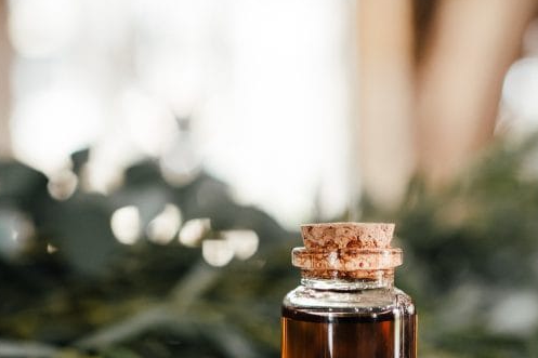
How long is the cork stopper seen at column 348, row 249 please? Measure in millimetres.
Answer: 22 mm end to end.
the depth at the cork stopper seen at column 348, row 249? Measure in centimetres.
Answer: Roughly 26.7 cm.
